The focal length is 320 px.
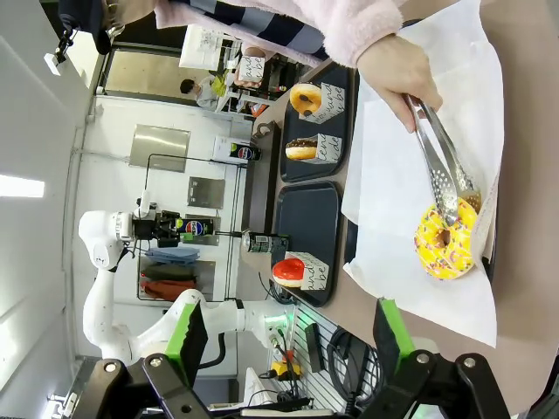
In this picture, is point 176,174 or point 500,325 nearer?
point 500,325

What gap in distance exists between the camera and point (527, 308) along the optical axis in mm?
249

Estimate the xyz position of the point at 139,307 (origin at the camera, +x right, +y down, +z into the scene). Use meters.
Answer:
(-1.436, 0.936, 3.087)

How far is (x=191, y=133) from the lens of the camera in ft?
10.24

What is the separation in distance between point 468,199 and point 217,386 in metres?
3.44

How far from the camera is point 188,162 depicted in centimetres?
313.6

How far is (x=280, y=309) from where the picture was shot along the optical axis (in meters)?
1.10

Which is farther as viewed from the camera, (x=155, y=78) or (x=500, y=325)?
(x=155, y=78)

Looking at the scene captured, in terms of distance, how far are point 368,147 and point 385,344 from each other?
43.6cm

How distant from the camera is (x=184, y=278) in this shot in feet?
10.41

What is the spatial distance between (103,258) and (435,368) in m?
0.93

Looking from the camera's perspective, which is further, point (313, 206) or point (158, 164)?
point (158, 164)

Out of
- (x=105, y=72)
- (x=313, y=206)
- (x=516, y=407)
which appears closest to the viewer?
(x=516, y=407)

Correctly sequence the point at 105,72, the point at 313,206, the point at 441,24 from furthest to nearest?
1. the point at 105,72
2. the point at 313,206
3. the point at 441,24

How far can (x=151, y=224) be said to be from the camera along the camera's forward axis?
2.757 feet

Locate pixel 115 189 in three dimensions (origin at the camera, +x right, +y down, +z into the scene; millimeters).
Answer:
(-1600, -298, 2931)

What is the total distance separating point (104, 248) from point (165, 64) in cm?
285.1

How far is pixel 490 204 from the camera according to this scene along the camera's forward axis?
0.908 ft

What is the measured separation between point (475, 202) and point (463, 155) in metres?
0.06

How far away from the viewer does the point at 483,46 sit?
11.00 inches

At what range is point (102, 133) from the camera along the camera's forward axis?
285.4 cm

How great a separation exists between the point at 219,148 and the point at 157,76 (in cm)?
105.1

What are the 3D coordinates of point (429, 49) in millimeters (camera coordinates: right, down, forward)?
(219, -241, 370)
